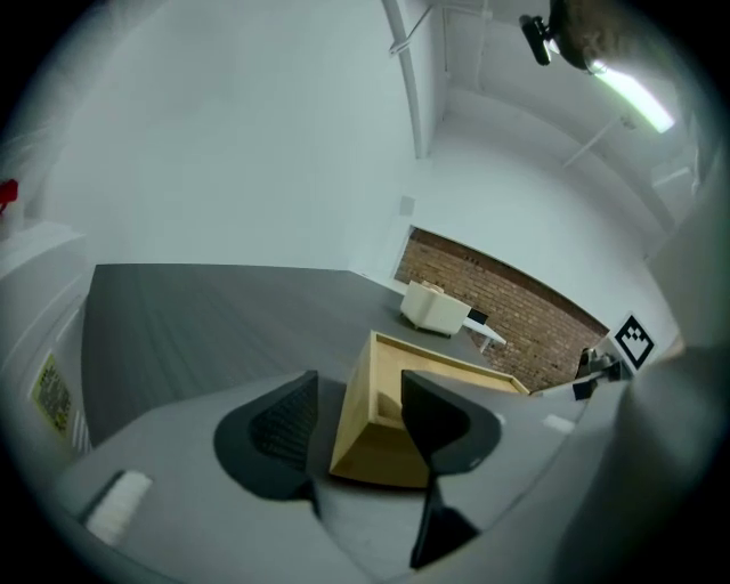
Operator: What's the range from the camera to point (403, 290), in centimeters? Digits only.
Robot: 129.9
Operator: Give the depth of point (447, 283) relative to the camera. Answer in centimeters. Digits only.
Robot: 169.4
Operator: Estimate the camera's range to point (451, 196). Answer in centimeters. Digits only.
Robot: 148.8
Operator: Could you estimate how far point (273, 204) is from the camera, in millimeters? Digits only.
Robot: 453
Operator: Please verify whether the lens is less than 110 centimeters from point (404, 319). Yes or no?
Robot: yes
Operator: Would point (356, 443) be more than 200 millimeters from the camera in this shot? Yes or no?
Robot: no
